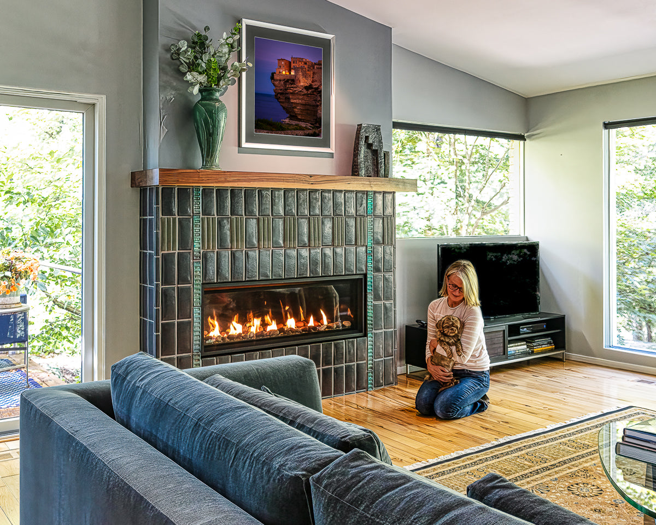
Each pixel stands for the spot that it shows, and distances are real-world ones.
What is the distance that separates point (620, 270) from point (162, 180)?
4.06 metres

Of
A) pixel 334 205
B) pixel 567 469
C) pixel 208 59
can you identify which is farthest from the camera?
pixel 334 205

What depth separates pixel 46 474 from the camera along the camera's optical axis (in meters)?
1.84

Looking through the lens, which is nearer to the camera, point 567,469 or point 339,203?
point 567,469

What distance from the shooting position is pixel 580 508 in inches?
107

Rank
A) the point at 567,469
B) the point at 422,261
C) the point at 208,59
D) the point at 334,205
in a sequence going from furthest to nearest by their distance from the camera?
the point at 422,261 → the point at 334,205 → the point at 208,59 → the point at 567,469

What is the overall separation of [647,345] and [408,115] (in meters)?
2.83

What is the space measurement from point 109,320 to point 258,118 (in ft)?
5.34

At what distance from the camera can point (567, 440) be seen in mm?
3580

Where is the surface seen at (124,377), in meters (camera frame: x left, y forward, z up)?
(0.62, 1.90, -0.35)

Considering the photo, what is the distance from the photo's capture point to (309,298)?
452 cm

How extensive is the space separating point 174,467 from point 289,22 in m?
3.61

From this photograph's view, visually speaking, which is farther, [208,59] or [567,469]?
[208,59]

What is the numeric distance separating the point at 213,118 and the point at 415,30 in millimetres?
1872

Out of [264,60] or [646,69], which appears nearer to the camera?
[264,60]

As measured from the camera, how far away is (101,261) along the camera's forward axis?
3885 millimetres

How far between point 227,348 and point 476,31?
2912 millimetres

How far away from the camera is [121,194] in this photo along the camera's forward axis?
3.93 metres

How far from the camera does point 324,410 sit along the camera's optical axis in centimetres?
416

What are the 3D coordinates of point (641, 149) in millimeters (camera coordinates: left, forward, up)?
(-2679, 5348, 969)

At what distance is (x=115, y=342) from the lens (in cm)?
394

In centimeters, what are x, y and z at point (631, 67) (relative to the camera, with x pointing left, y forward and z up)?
(-247, 510, 159)

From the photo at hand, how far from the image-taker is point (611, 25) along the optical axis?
434 centimetres
